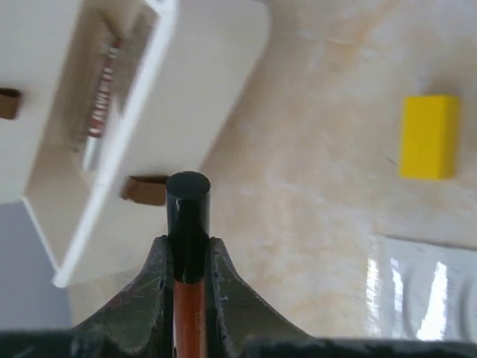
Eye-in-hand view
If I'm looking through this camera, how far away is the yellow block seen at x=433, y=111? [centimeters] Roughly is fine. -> 24
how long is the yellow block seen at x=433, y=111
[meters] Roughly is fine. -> 0.05
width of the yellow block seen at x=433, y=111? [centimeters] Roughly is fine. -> 3
